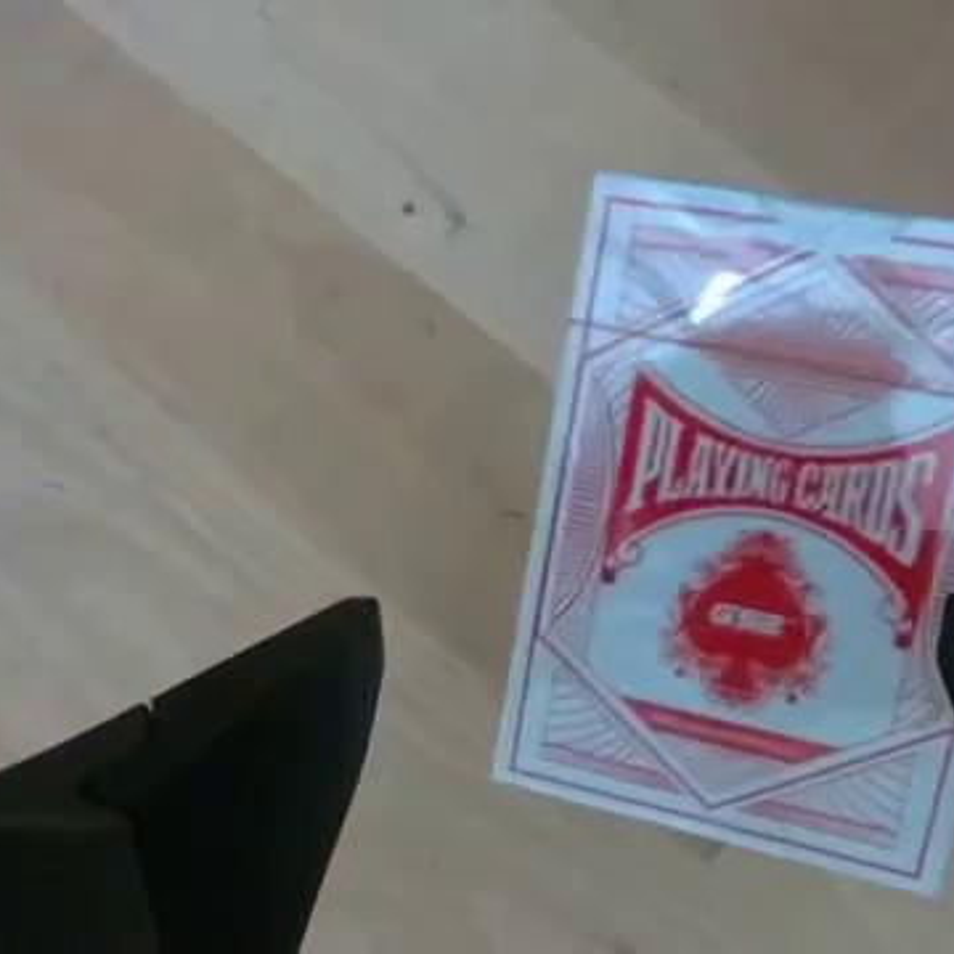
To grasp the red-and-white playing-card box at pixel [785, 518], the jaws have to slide right.
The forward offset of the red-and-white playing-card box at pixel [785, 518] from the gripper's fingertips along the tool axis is 0.9 centimeters.
